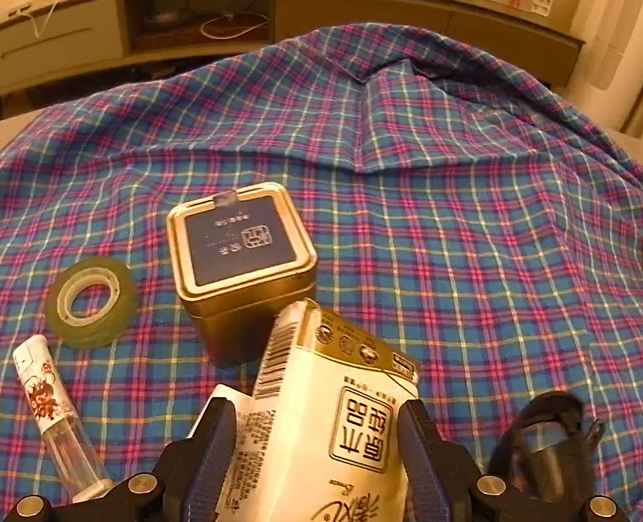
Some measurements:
Pixel (67, 236) has a depth from the camera of nineteen centimetres.
Between pixel (49, 102) and pixel (63, 183), the one more in the foreground is pixel (63, 183).
In this image, the depth of pixel (596, 192) is roughly twenty-six centimetres.
Pixel (229, 13) sits one hundred twenty-five centimetres from the camera.
The distance between the lens and pixel (544, 96) is twenty-nine centimetres.
From the lens, pixel (87, 388) is about fourteen centimetres away.
